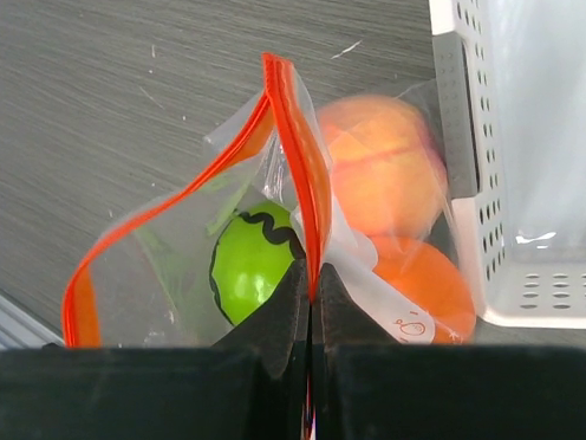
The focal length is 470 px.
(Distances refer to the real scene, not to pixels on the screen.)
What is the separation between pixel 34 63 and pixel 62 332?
301 mm

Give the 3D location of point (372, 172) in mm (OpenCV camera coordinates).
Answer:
(37, -22, 212)

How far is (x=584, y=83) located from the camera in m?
0.254

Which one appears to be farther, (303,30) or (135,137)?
(135,137)

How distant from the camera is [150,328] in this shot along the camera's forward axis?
0.468 metres

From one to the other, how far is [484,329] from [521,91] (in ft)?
0.513

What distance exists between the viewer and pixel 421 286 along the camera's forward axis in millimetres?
207

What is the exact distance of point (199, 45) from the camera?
389 millimetres

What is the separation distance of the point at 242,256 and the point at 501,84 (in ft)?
0.616

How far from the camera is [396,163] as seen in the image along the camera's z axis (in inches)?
8.46

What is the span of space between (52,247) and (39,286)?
60 mm

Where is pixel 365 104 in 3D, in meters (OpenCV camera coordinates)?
(0.037, -0.059, 0.234)

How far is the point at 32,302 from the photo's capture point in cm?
57.1

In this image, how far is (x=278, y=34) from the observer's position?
351 mm

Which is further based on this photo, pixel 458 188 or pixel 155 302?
pixel 155 302

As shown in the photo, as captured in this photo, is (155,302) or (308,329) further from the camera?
(155,302)

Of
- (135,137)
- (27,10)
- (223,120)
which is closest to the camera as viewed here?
(223,120)

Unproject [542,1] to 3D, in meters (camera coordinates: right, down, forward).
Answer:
(0.145, -0.127, 0.258)

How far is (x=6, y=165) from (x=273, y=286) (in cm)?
46.3

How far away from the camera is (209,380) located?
3.3 cm

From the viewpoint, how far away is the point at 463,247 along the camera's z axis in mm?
226

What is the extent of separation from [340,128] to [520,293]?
0.130m

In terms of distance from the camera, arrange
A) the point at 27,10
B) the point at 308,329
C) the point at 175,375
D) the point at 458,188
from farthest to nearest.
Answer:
the point at 27,10 > the point at 458,188 > the point at 308,329 > the point at 175,375
